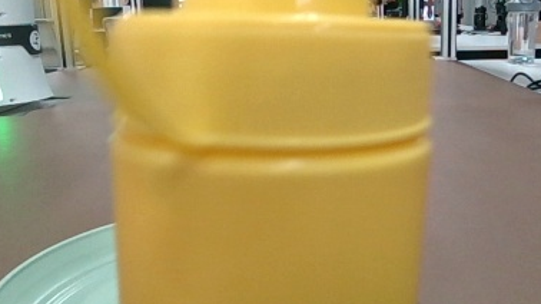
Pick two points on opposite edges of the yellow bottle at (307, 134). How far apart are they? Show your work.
Actual size ~ 5.5 cm
Endpoints: (115, 134), (425, 134)
Apparent size = 425 - 115 = 310 px
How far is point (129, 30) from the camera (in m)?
0.086
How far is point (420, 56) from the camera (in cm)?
9.6
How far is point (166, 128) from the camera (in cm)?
8.7
